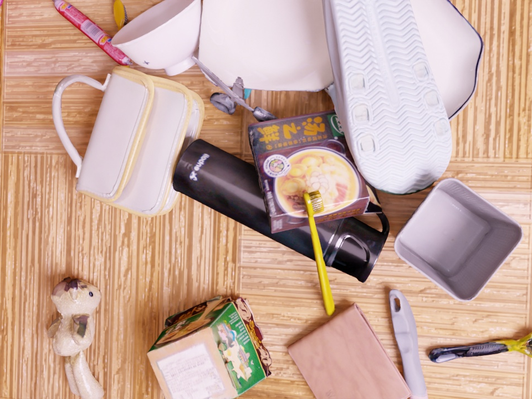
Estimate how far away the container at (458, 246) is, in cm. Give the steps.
Edges: (416, 209), (499, 268)
Actual size parallel to the image plane: about 10.4 cm
Size in pixels = sqrt((499 - 416)^2 + (268 - 209)^2) = 102 px
Focal length: about 510 px
Depth = focal length * actual size / size in pixels = 510 * 10.4 / 102 = 52.0 cm
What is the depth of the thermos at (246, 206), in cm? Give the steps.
Edges: (180, 156), (382, 249)
Actual size parallel to the image plane: about 25.5 cm
Size in pixels = sqrt((382 - 180)^2 + (249 - 156)^2) = 222 px
Depth = focal length * actual size / size in pixels = 510 * 25.5 / 222 = 58.6 cm
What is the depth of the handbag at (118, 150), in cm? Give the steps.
Edges: (52, 113), (204, 113)
Actual size parallel to the image plane: about 18.1 cm
Size in pixels = 204 - 52 = 152 px
Depth = focal length * actual size / size in pixels = 510 * 18.1 / 152 = 60.7 cm
